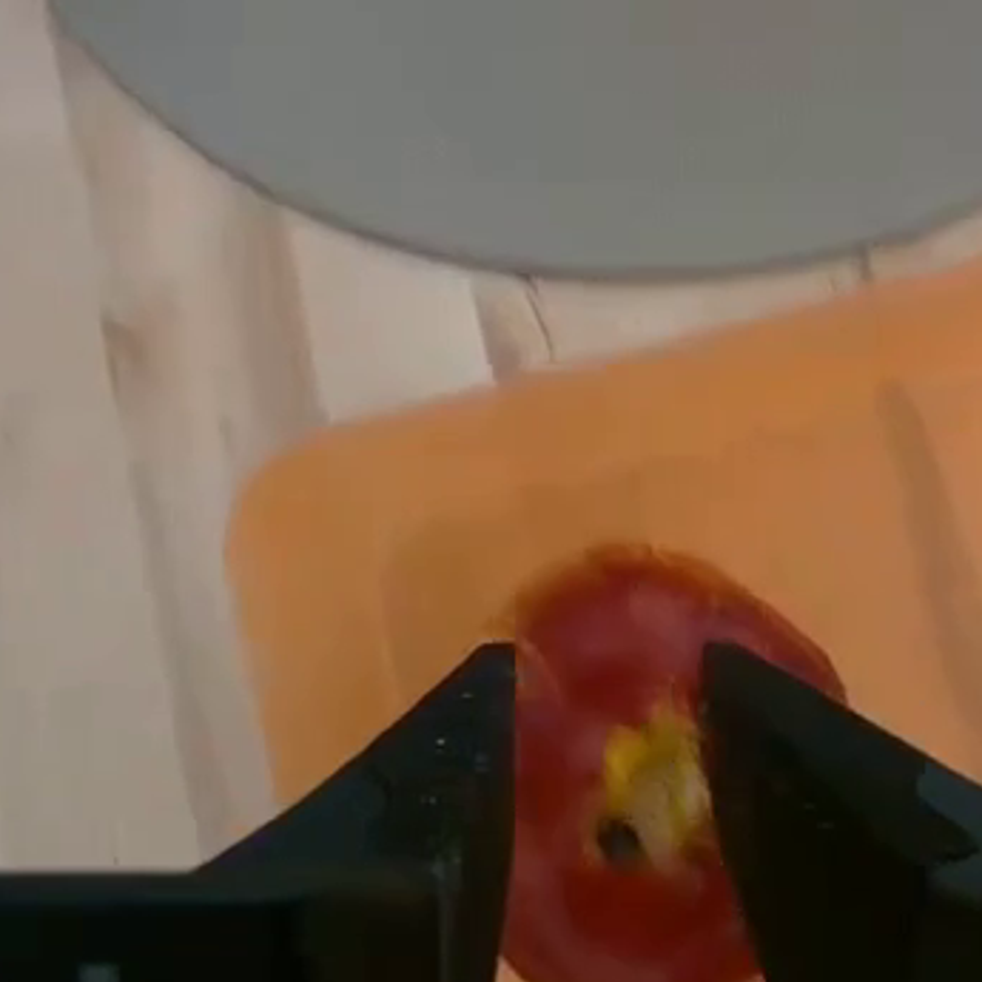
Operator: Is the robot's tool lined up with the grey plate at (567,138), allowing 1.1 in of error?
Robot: no
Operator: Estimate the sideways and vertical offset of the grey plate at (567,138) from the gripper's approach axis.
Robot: Shift 0.2 cm to the left and 6.4 cm up.
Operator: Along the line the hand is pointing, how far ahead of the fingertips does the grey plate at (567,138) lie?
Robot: Looks like 14.3 cm.
